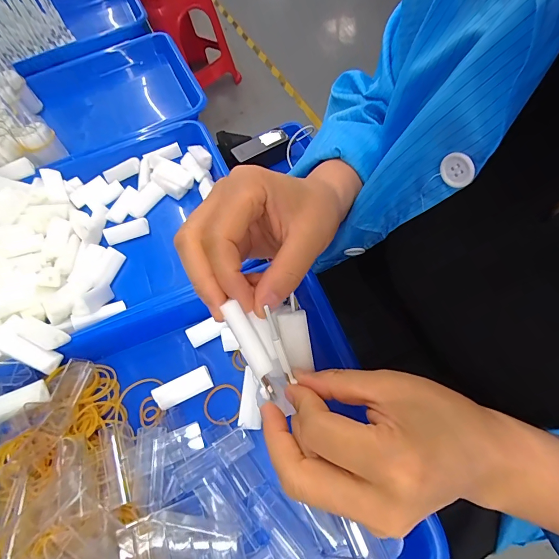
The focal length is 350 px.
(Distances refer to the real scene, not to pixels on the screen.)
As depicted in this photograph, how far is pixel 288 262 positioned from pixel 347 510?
12.1 centimetres

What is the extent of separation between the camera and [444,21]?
19.9 cm

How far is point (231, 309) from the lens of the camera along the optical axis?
0.617 feet

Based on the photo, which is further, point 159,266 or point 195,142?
point 195,142

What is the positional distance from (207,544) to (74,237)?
1.023 feet

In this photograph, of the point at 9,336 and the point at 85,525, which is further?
the point at 9,336

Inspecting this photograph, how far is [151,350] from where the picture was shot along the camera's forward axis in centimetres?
31.3

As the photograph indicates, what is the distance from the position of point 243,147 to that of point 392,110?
22.84 inches

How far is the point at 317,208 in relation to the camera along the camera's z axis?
0.703 feet

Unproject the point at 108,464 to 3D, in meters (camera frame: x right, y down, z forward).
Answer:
(-0.128, 0.139, 0.263)

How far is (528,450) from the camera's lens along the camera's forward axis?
180 millimetres

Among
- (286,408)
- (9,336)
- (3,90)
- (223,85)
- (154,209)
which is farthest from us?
(223,85)

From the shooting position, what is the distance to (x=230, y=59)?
1.82 m

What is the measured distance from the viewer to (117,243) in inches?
15.03

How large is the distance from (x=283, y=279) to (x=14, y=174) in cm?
41.0

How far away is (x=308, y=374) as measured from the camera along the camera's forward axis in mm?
206

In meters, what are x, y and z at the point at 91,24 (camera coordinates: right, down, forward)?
(-0.407, -0.553, 0.760)

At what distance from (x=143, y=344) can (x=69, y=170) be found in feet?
0.84

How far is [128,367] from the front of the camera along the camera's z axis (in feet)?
1.01

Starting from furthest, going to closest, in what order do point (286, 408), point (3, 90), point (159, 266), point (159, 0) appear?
point (159, 0)
point (3, 90)
point (159, 266)
point (286, 408)

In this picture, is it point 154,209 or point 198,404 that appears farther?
point 154,209

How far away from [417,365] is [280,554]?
0.15 m

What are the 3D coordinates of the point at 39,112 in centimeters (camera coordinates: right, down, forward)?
(-37.5, -26.0, 54.8)
